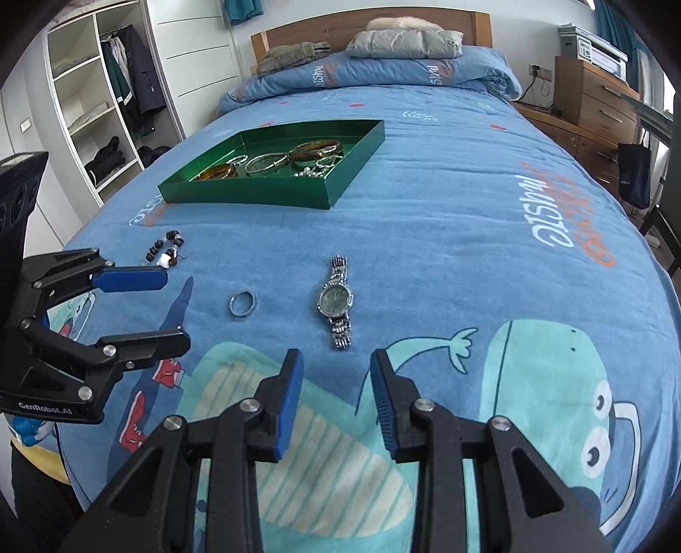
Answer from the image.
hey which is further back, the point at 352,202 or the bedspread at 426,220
the point at 352,202
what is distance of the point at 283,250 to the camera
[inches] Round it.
8 inches
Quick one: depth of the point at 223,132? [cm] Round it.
65 centimetres
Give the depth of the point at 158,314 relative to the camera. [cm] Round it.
19 centimetres
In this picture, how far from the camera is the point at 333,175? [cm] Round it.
23 centimetres
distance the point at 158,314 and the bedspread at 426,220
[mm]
245 millimetres
